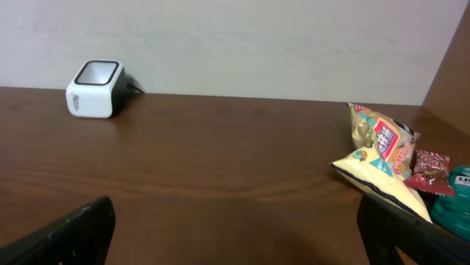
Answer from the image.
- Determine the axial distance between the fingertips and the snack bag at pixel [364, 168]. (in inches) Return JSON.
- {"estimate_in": 7.7}
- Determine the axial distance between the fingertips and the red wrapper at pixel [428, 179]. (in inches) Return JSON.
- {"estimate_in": 7.6}
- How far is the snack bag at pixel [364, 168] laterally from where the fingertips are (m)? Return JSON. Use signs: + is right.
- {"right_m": 0.173}
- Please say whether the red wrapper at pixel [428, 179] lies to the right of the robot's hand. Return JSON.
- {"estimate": true}
